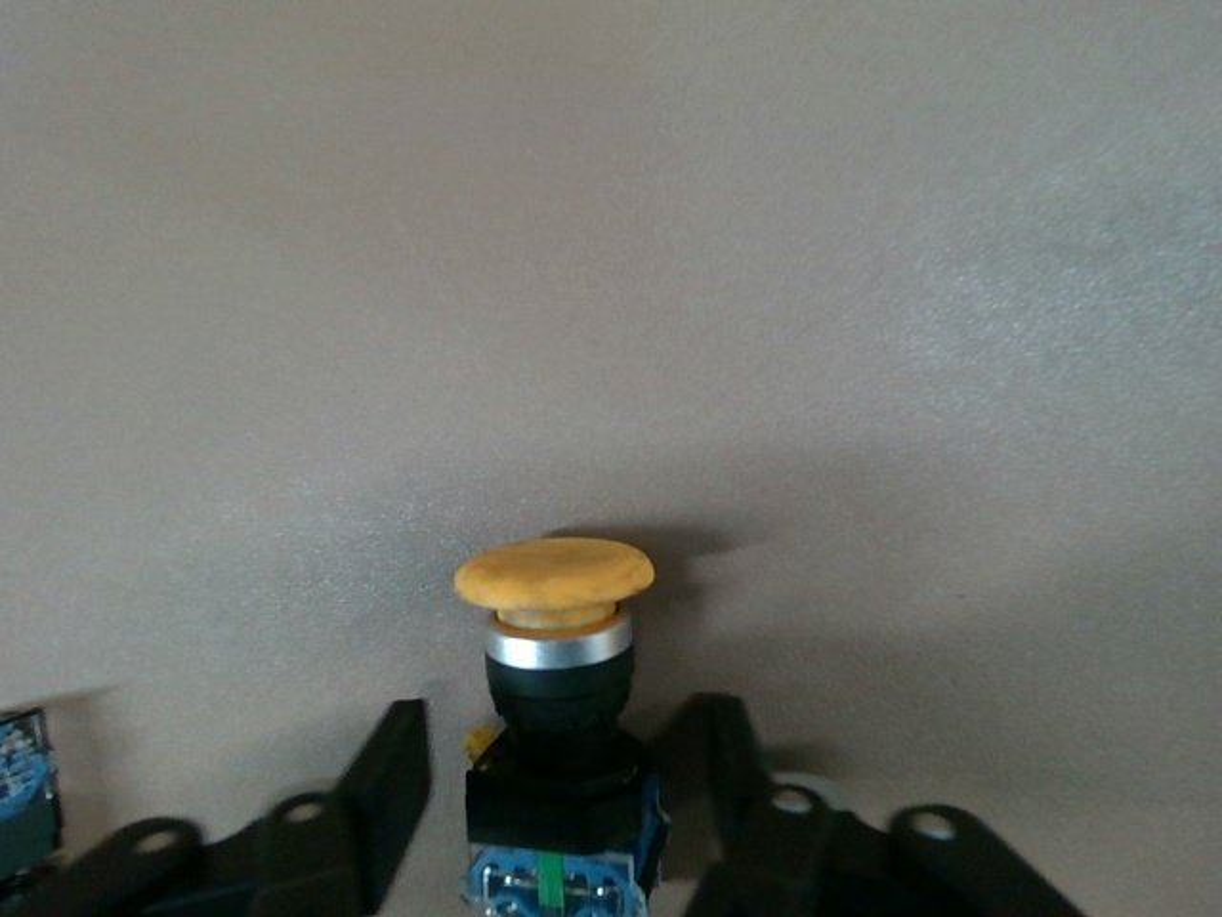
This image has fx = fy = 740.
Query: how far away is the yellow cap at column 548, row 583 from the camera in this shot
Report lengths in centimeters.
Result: 13.4
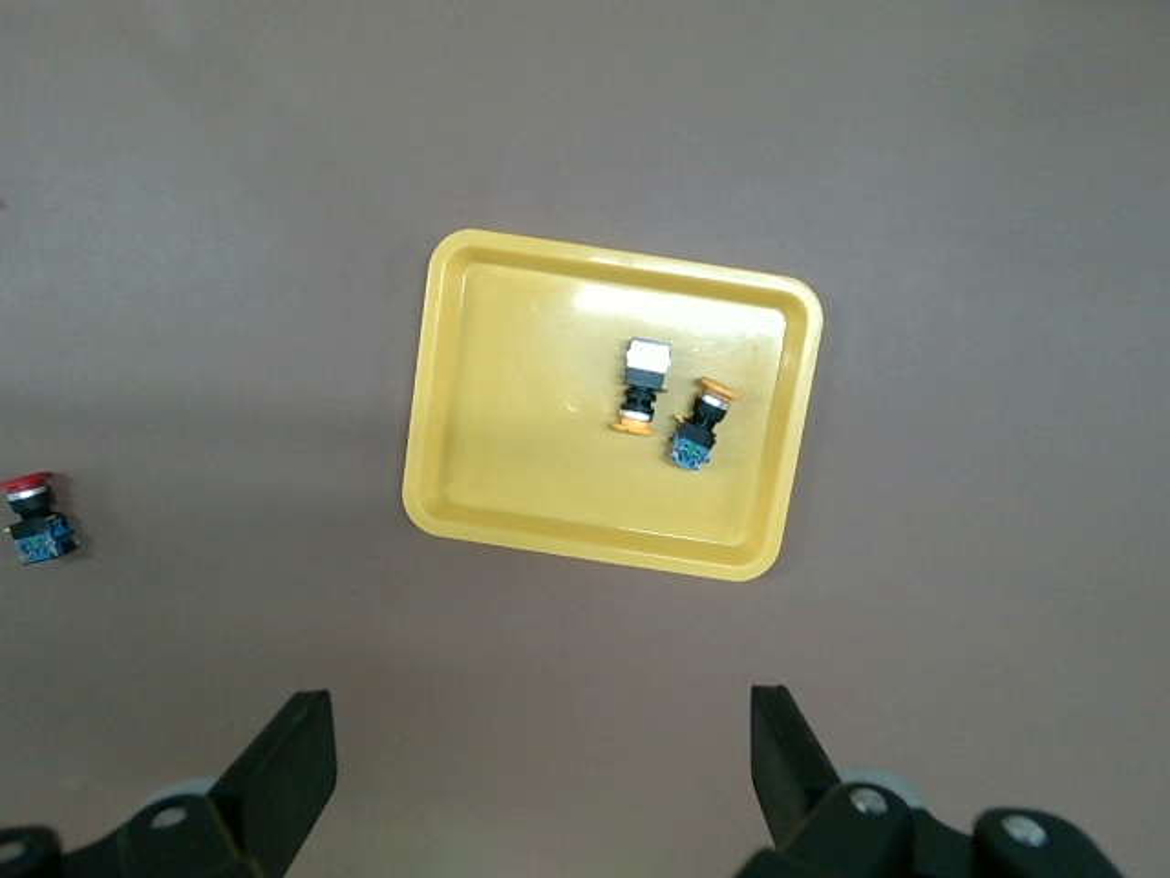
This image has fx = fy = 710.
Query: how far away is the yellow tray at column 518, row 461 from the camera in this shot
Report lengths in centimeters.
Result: 63.8
